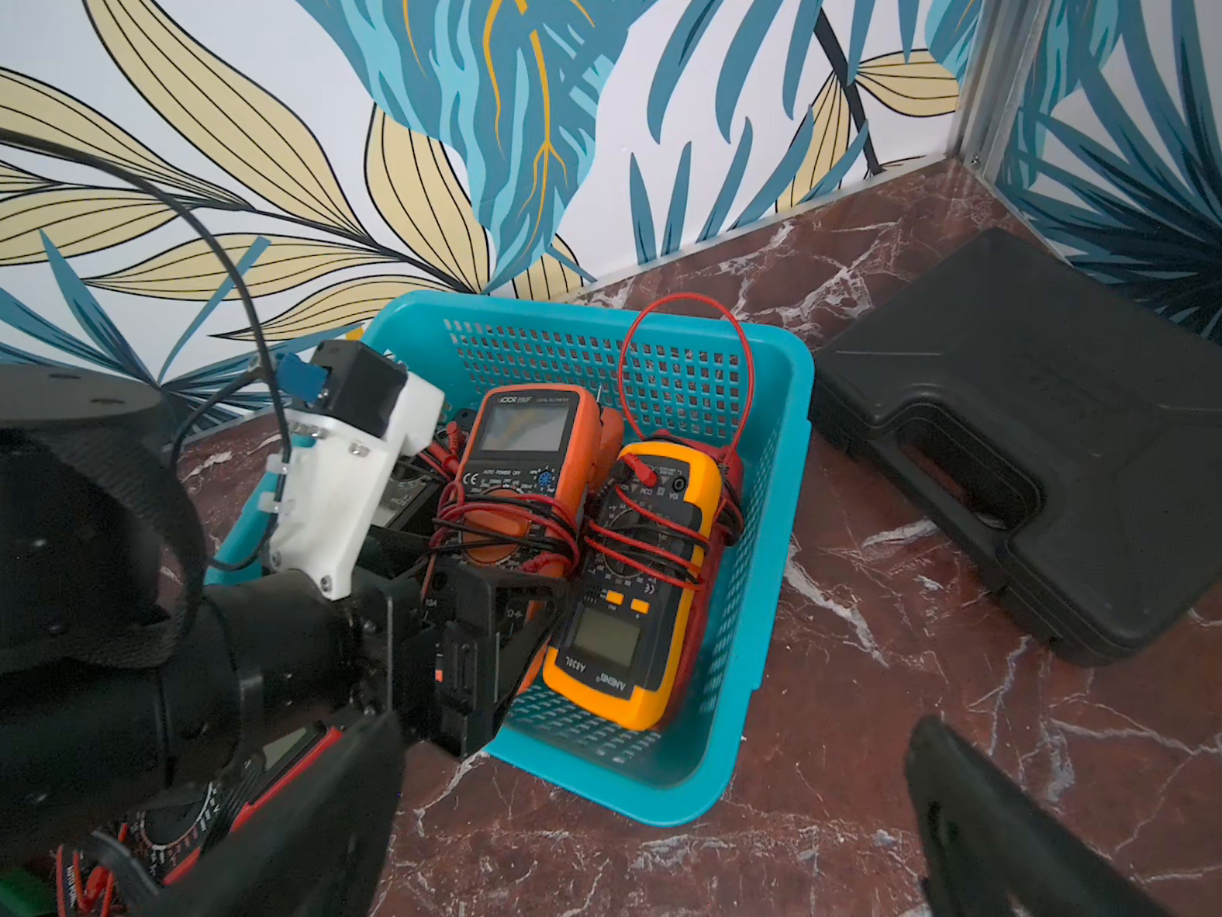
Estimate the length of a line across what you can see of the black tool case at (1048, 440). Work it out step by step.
Physical size: about 18.5 cm
Edge pixels: (954, 539), (1164, 320)
Apparent size = sqrt((1164 - 954)^2 + (539 - 320)^2) = 303 px
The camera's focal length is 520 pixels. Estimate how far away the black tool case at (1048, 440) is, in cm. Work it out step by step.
Depth = focal length * physical size / apparent size = 520 * 18.5 / 303 = 31.7 cm
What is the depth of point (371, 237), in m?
0.492
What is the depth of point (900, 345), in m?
0.360
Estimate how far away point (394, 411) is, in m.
0.222
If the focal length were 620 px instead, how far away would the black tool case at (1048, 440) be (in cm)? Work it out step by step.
Depth = focal length * physical size / apparent size = 620 * 18.5 / 303 = 37.9 cm
